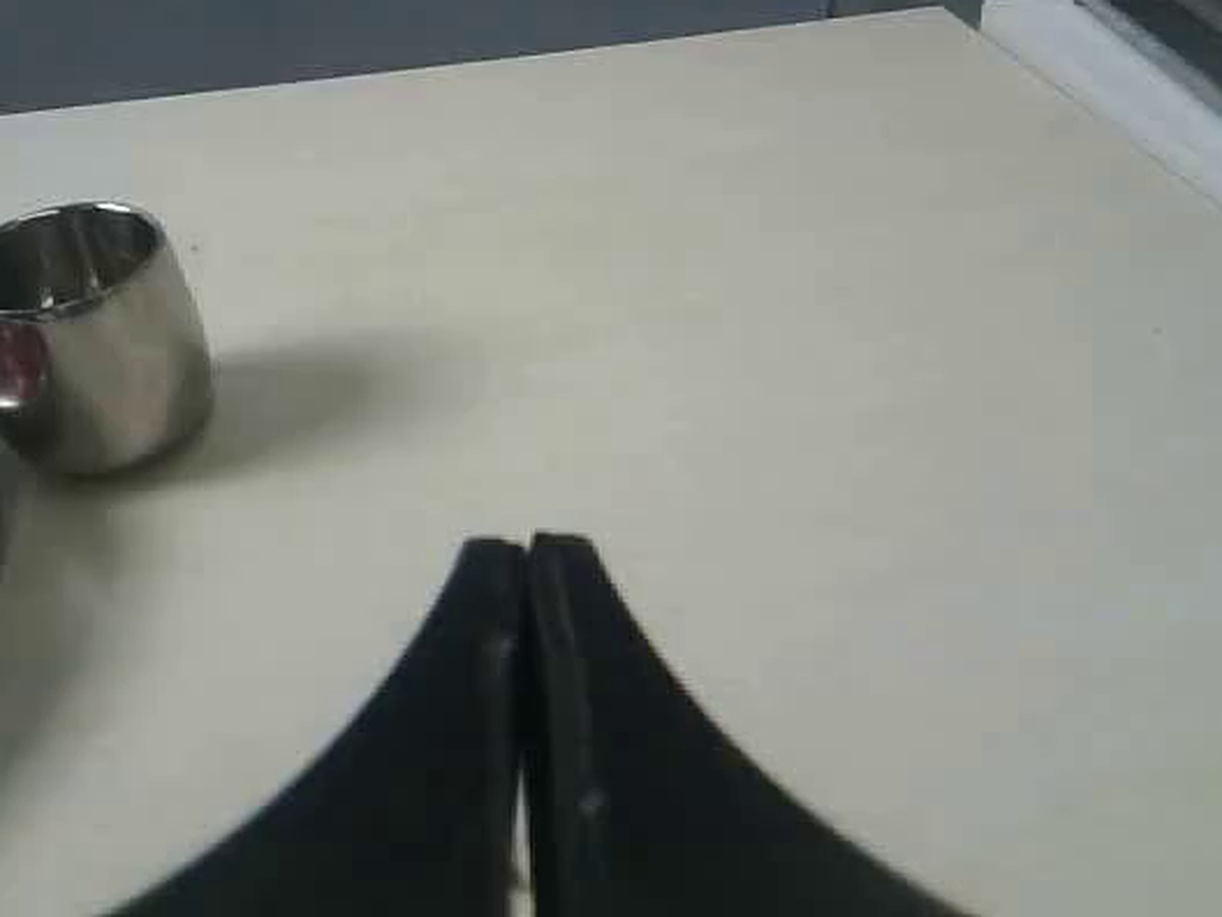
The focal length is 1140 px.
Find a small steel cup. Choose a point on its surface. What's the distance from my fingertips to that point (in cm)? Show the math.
Where the fingertips would meet: at (528, 615), depth: about 12.0 cm
Small steel cup: at (79, 334), depth: about 35.6 cm
Forward = object depth - fingertip depth = 35.6 - 12.0 = 23.6 cm
Right of the fingertips: about -14.1 cm
Down from the fingertips: about -2.5 cm
Straight-line distance = sqrt(forward^2 + right^2 + down^2) = sqrt(23.6^2 + (-14.1)^2 + (-2.5)^2) = 27.6 cm
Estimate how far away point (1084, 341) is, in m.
0.427
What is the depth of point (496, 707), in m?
0.084
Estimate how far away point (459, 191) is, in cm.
54.1
